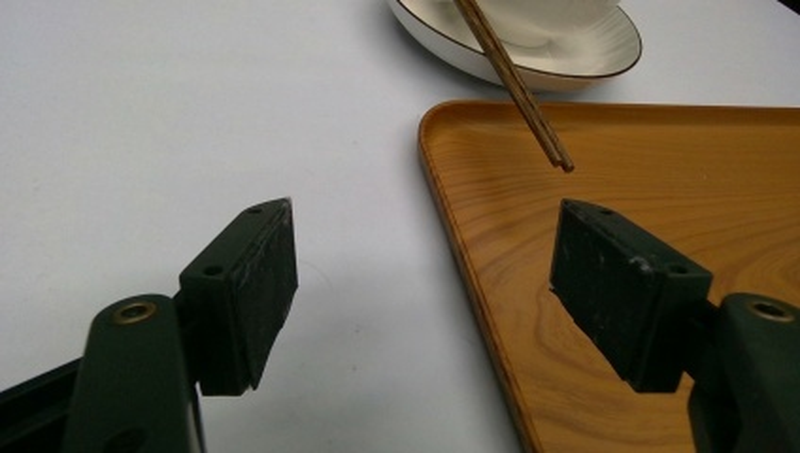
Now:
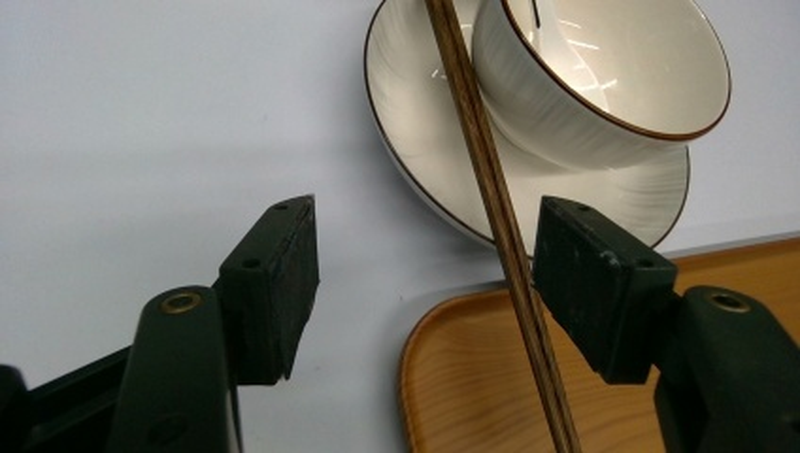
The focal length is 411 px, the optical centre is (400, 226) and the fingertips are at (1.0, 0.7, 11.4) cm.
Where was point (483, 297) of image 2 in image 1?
[485, 104]
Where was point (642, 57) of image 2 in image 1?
out of view
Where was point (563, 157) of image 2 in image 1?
[544, 22]
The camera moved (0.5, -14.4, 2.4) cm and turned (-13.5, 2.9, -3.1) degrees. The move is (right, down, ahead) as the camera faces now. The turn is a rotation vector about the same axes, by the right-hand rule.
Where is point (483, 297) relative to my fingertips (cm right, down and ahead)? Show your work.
Match in image 1: (485, 104)
Lens distortion: small
Without the rotation = (485, 104) rotated by (13.5, -2.9, 3.1) degrees = (481, -5)
Disparity in y = -5 - 297 = -302 px
Pixels from centre = -5 - 226 = -231 px
Depth = (focal length * move down - pixels from centre * move ahead) / disparity = (411 * (-14.4) - (-231) * 2.4) / (-302) = (-5918.4 - (-554.4)) / (-302) = -5364 / (-302) = 17.8 cm
Right of the camera = (x - centre x) * depth / focal length = (483 - 400) * 17.8 / 411 = 3.6 cm
Down from the camera = (y - centre y) * depth / focal length = (297 - 226) * 17.8 / 411 = 3.1 cm
From the fingertips = (right, down, depth) - fingertips = (3.6, 3.1, 17.8) - (1.0, 0.7, 11.4) = (2.6, 2.4, 6.4) cm
Would the fingertips close on that exact spot? no
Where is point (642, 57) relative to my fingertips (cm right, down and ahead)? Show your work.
Match in image 1: out of view, so can't triangulate
Depth by eye ~ 20.2 cm
Right of the camera = (x - centre x) * depth / focal length = (642 - 400) * 20.2 / 411 = 11.9 cm
Down from the camera = (y - centre y) * depth / focal length = (57 - 226) * 20.2 / 411 = -8.3 cm
From the fingertips = (right, down, depth) - fingertips = (11.9, -8.3, 20.2) - (1.0, 0.7, 11.4) = (10.9, -9.0, 8.8) cm
Would the fingertips close on that exact spot? no
